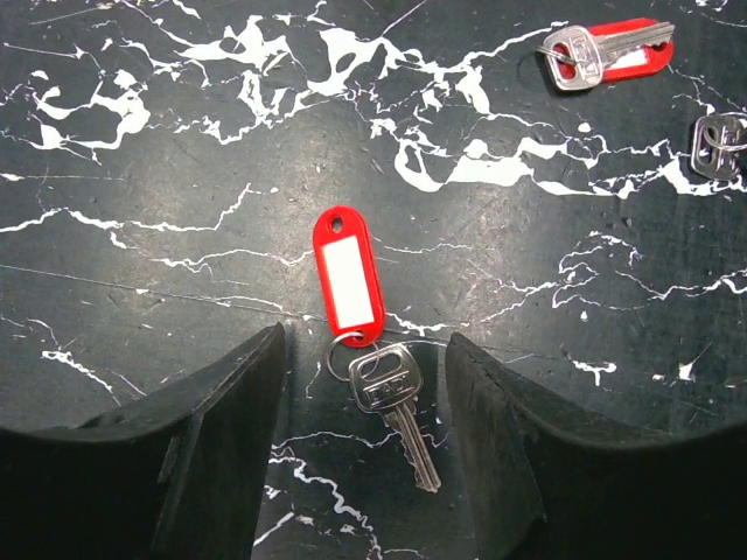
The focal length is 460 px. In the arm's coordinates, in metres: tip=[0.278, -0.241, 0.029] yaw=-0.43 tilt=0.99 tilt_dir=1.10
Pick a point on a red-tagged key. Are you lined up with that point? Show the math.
Red-tagged key: at (391, 397)
Going straight down, the gripper lands at: (358, 341)
Gap right in the picture ≈ 0.012 m
Gap up in the picture ≈ -0.020 m
Picture right, in the arm's axes = (cos(yaw), sin(yaw)) = (cos(-0.43), sin(-0.43)) = (0.909, -0.417)
Picture up, in the arm's axes = (-sin(yaw), cos(yaw)) = (0.417, 0.909)
Move = gap right × picture right + gap up × picture up = 0.012 × (0.909, -0.417) + (-0.020) × (0.417, 0.909) = (0.003, -0.023) m
New position = tip + move = (0.278, -0.241) + (0.003, -0.023) = (0.281, -0.264) m
Distance to move = √(0.003² + (-0.023)²) = 0.023 m
Lined up (within 0.02 m)? 0.023 ≥ 0.02, so no
